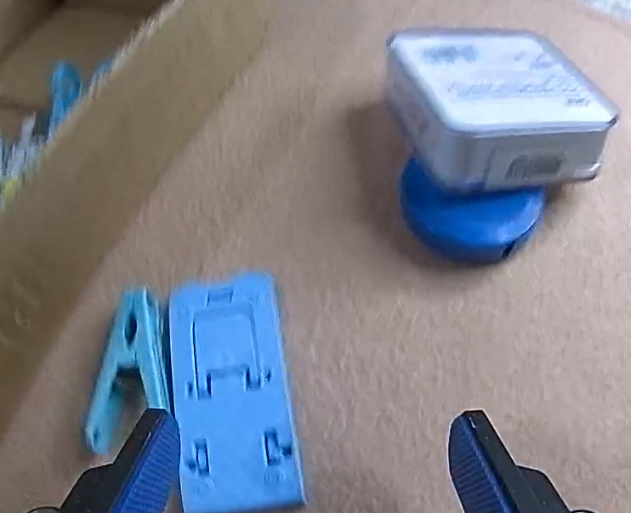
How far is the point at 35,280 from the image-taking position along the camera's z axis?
0.149 meters

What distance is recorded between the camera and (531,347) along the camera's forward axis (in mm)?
156

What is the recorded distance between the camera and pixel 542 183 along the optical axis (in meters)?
0.163

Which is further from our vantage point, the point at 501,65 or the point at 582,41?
the point at 582,41

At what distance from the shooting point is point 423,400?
153 millimetres

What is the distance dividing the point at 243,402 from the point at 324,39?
168 millimetres

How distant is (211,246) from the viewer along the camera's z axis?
0.609 feet

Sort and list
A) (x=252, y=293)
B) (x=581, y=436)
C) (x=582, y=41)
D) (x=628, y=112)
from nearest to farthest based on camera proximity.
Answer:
(x=581, y=436), (x=252, y=293), (x=628, y=112), (x=582, y=41)

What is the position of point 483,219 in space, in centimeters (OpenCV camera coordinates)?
(5.4, -1.2, 16.3)

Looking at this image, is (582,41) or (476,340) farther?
(582,41)

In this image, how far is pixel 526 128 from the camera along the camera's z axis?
147 mm

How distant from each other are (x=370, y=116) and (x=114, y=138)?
0.100m

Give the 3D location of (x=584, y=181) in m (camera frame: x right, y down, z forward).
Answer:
(0.095, -0.027, 0.167)

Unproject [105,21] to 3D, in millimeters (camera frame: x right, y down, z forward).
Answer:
(-116, -131, 253)

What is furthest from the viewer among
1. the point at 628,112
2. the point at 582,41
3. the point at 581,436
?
the point at 582,41

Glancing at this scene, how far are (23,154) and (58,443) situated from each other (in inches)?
4.88

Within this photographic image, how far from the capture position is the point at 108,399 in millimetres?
153

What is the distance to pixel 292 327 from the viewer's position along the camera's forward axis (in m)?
0.168

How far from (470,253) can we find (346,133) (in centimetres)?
7.2

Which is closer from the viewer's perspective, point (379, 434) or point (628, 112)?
point (379, 434)

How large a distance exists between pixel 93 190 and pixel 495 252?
13.2cm

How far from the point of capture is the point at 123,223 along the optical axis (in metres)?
0.188

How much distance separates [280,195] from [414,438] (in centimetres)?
9.8
